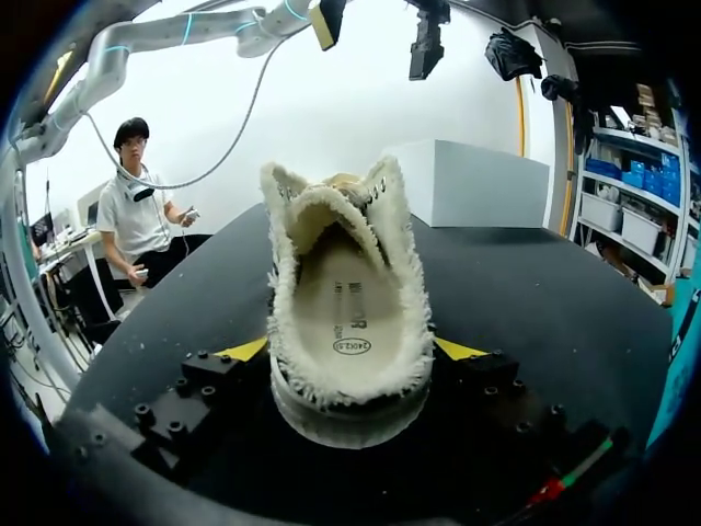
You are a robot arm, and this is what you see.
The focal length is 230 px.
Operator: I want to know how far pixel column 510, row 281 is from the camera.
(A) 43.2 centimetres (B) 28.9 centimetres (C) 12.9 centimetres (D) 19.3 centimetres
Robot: (D) 19.3 centimetres
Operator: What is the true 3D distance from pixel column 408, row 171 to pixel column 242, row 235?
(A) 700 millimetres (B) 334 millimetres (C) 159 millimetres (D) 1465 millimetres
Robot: (B) 334 millimetres
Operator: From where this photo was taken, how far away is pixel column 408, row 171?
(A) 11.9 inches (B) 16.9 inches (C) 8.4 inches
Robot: (B) 16.9 inches
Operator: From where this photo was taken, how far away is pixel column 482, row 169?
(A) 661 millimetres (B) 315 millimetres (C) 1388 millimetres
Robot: (B) 315 millimetres
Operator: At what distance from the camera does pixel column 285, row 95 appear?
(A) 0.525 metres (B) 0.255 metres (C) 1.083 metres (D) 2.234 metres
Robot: (C) 1.083 metres
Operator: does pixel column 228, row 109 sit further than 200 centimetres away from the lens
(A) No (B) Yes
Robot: (A) No
